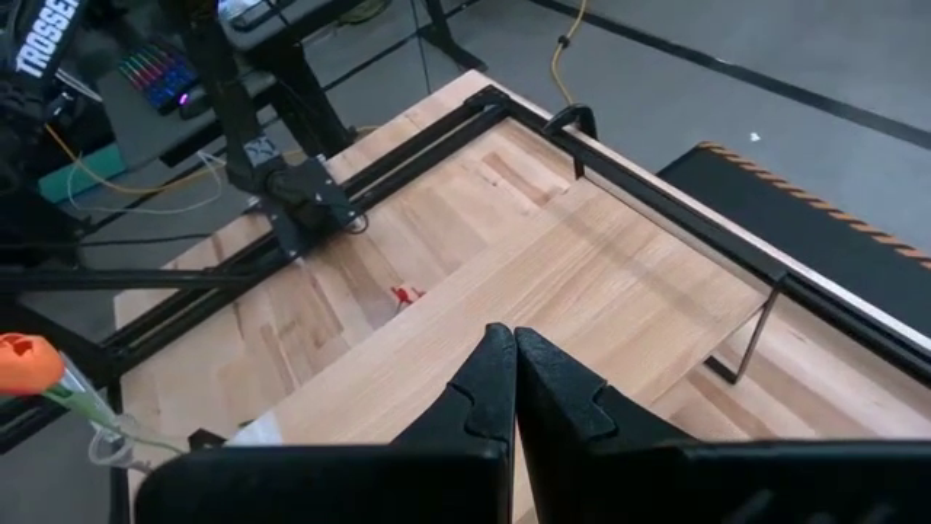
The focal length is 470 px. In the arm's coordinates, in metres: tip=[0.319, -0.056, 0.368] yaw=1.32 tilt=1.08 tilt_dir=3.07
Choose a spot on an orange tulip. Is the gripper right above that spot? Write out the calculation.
Orange tulip: at (31, 358)
Spot straight below the gripper: below the image
Gap right in the image ≈ -0.350 m
Gap up in the image ≈ 0.093 m
Image right, in the arm's axes = (cos(yaw), sin(yaw)) = (cos(1.32), sin(1.32)) = (0.248, 0.969)
Image up, in the arm's axes = (-sin(yaw), cos(yaw)) = (-0.969, 0.248)
Move = gap right × image right + gap up × image up = -0.350 × (0.248, 0.969) + 0.093 × (-0.969, 0.248) = (-0.177, -0.316) m
Target = tip + move = (0.319, -0.056) + (-0.177, -0.316) = (0.142, -0.372) m
Length of the move = √((-0.177)² + (-0.316)²) = 0.362 m
Lined up (within 0.02 m)? 0.362 ≥ 0.02, so no
